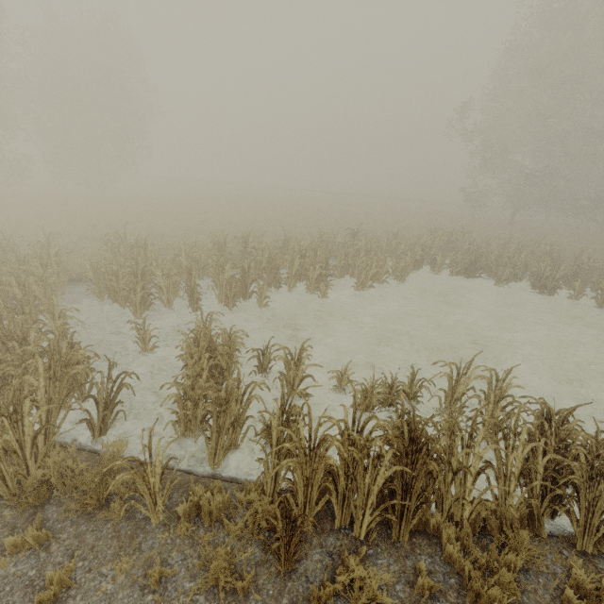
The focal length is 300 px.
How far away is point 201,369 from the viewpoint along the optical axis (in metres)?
5.89

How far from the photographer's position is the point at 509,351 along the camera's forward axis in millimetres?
10266

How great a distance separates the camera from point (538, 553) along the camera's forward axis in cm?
387

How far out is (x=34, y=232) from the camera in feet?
52.9

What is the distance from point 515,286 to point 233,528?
57.1 feet

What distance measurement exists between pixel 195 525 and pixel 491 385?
633cm

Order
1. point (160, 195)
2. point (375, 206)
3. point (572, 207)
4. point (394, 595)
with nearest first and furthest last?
point (394, 595), point (572, 207), point (160, 195), point (375, 206)

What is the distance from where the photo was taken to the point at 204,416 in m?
5.86

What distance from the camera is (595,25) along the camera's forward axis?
1947 cm

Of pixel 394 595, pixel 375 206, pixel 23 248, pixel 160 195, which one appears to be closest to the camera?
pixel 394 595

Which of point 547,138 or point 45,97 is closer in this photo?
point 547,138

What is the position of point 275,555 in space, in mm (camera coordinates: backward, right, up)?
(-3641, -324, -3055)

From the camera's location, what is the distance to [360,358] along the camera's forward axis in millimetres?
9336

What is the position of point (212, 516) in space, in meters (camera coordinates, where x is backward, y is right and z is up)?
(-4.12, -1.22, -2.93)

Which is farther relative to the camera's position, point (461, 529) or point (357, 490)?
point (461, 529)

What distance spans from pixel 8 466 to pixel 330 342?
7719mm

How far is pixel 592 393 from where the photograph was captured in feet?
28.0

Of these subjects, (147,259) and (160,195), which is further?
(160,195)

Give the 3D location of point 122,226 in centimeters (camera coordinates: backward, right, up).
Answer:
(-1906, -1135, 474)

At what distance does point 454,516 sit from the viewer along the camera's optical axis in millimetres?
4410

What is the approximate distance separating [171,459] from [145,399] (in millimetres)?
3436
